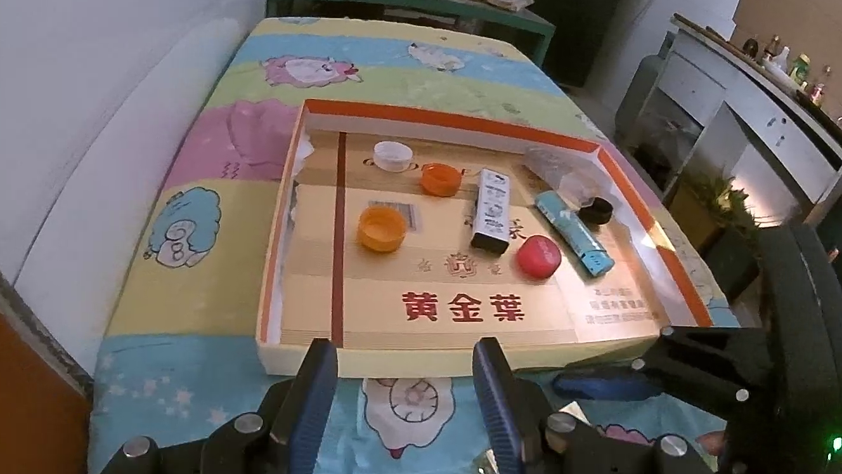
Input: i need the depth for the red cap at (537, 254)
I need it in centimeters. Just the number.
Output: 25.4
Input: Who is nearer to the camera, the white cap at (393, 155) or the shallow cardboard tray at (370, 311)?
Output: shallow cardboard tray
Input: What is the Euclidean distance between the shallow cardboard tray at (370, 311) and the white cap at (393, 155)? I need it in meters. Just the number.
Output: 0.139
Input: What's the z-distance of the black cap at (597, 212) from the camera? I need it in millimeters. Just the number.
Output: 304
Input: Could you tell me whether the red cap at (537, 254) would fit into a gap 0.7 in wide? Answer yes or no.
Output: no
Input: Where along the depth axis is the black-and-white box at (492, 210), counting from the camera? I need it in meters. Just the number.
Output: 0.271
